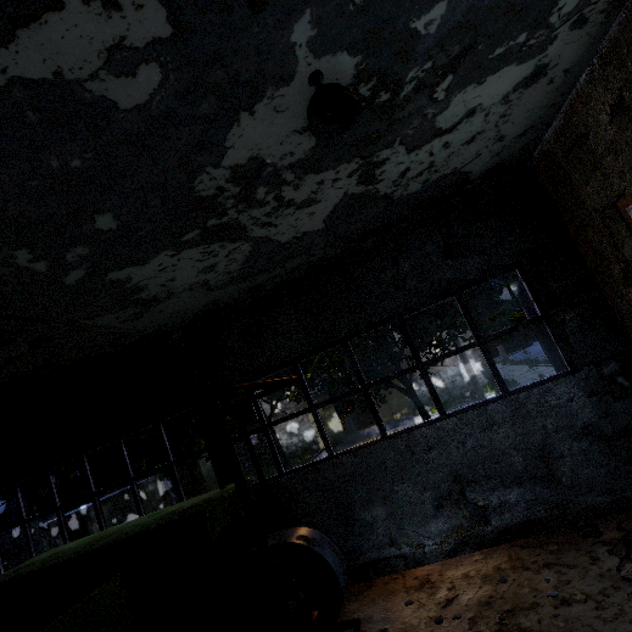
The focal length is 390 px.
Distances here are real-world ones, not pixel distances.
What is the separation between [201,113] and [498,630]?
25.3 feet

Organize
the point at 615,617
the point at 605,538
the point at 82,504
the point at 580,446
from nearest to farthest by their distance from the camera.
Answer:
the point at 615,617 < the point at 605,538 < the point at 580,446 < the point at 82,504

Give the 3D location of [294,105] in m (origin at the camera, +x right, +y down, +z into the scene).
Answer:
(-0.24, -2.19, 4.15)

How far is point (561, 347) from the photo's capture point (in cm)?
806

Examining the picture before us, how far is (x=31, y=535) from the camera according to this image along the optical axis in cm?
1049

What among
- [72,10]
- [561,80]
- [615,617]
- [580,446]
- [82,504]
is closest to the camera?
[72,10]

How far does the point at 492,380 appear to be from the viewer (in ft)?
95.6

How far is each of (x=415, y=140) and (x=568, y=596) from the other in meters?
7.05

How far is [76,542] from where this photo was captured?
854cm

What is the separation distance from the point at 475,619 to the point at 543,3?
8.11m

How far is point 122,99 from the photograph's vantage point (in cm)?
324

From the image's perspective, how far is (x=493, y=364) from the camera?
8.29 m

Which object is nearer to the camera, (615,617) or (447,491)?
(615,617)

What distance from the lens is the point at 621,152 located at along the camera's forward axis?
5978 millimetres

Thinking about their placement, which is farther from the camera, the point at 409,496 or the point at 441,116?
the point at 409,496

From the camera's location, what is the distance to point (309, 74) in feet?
12.6

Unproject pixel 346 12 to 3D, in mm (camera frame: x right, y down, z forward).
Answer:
(244, -2547, 3415)

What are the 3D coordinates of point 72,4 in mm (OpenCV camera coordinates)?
(-1565, -1990, 2484)

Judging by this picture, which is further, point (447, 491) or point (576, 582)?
point (447, 491)

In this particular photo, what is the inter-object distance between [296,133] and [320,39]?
1.12 meters

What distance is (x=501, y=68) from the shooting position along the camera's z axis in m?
5.09

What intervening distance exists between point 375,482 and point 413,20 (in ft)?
26.1

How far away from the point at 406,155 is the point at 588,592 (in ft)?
22.9
